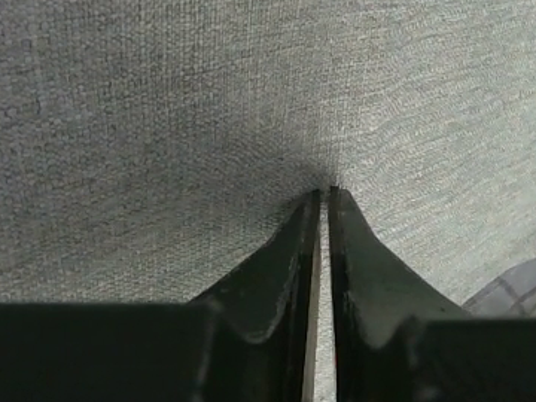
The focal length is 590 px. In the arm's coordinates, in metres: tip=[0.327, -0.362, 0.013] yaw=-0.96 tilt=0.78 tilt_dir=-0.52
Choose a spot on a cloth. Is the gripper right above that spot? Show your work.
Cloth: pixel (157, 6)
Going straight down, the gripper lands at: (314, 199)
Gap right in the picture ≈ -0.034 m
Gap up in the picture ≈ 0.062 m
Picture right, in the arm's axes = (cos(yaw), sin(yaw)) = (cos(-0.96), sin(-0.96)) = (0.574, -0.819)
Picture up, in the arm's axes = (-sin(yaw), cos(yaw)) = (0.819, 0.574)
Move = gap right × picture right + gap up × picture up = -0.034 × (0.574, -0.819) + 0.062 × (0.819, 0.574) = (0.031, 0.063) m
Target = tip + move = (0.327, -0.362) + (0.031, 0.063) = (0.358, -0.299) m
Length of the move = √(0.031² + 0.063²) = 0.070 m
Lined up (within 0.02 m)? 0.070 ≥ 0.02, so no
